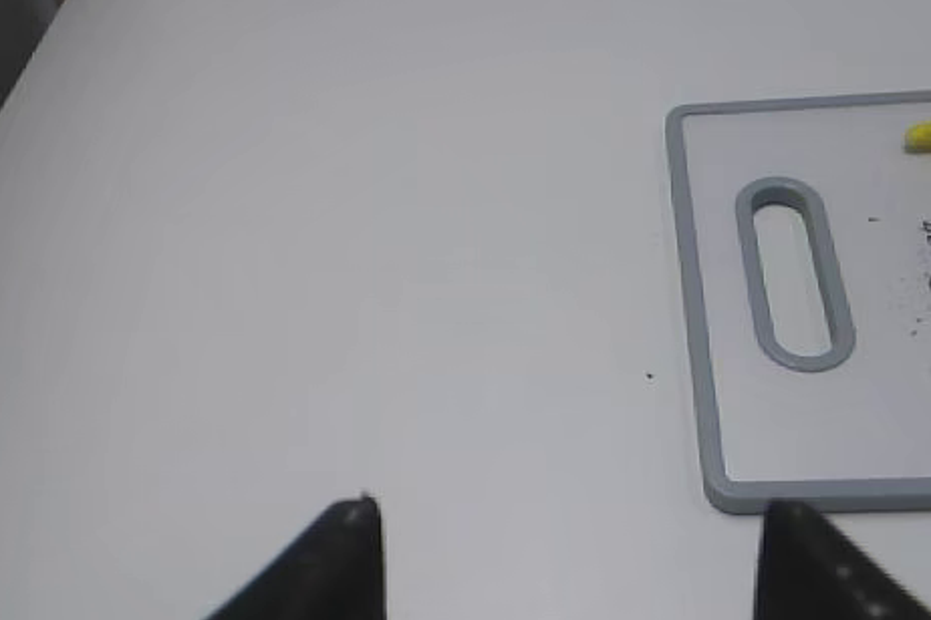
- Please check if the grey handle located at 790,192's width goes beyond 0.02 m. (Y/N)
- Y
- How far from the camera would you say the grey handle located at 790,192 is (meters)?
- about 0.469 m
